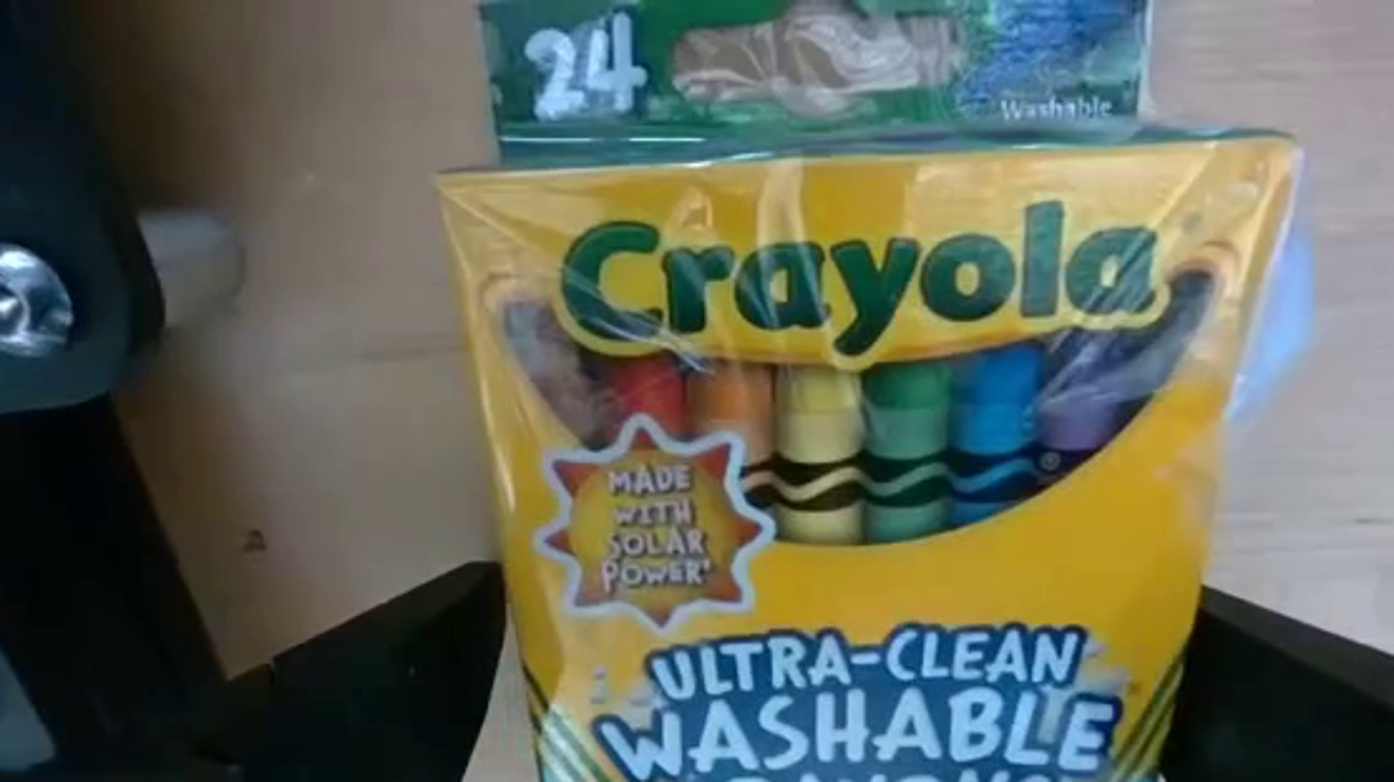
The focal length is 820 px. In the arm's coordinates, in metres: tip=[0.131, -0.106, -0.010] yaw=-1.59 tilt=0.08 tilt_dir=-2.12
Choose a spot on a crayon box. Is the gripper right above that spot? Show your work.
Crayon box: pixel (836, 504)
Where the gripper would land: (791, 603)
Error right in the picture ≈ -0.001 m
Error up in the picture ≈ 0.027 m
Picture right, in the arm's axes = (cos(yaw), sin(yaw)) = (cos(-1.59), sin(-1.59)) = (-0.019, -1.000)
Picture up, in the arm's axes = (-sin(yaw), cos(yaw)) = (1.000, -0.019)
Move = error right × picture right + error up × picture up = -0.001 × (-0.019, -1.000) + 0.027 × (1.000, -0.019) = (0.027, 0.000) m
Goal = tip + move = (0.131, -0.106) + (0.027, 0.000) = (0.158, -0.106) m
Distance to move = √(0.027² + 0.000²) = 0.027 m
Lined up (within 0.02 m)? 0.027 ≥ 0.02, so no
